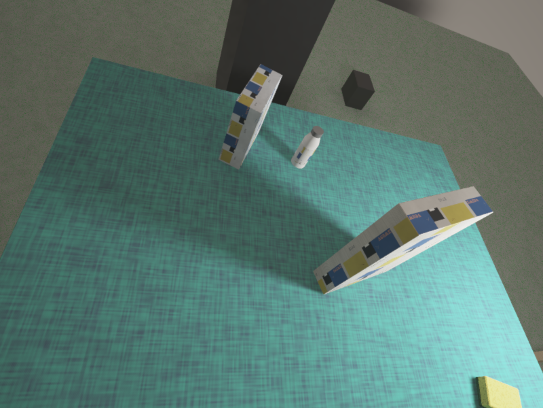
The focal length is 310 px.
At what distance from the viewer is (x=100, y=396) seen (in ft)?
1.539

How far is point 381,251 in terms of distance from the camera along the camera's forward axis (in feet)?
1.680

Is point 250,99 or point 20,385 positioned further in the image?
point 250,99

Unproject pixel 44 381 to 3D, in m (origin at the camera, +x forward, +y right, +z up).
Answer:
(0.457, -0.337, -0.263)

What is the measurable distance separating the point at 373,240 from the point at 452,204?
5.53 inches

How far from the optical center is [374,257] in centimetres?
52.9

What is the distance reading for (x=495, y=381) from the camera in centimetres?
67.9

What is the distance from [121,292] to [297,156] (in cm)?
52.7

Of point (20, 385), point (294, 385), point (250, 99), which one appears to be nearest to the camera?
point (20, 385)

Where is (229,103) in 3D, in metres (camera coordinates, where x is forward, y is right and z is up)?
(0.908, -0.125, 0.296)

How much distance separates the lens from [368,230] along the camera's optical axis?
530mm

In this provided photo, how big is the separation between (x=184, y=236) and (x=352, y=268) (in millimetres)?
346

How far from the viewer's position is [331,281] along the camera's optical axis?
64.9 centimetres

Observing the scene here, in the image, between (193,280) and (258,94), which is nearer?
(193,280)

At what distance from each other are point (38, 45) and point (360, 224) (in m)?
2.253

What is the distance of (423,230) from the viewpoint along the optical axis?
0.453m

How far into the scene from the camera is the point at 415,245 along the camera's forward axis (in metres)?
0.525

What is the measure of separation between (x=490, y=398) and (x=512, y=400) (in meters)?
0.061

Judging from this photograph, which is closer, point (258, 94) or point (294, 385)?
point (294, 385)

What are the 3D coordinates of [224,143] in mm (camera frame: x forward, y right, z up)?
(735, -113, 144)

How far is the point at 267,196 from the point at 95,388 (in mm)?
500

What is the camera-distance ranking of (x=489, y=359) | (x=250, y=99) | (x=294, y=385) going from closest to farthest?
(x=294, y=385) → (x=250, y=99) → (x=489, y=359)

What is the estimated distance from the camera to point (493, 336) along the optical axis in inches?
30.69
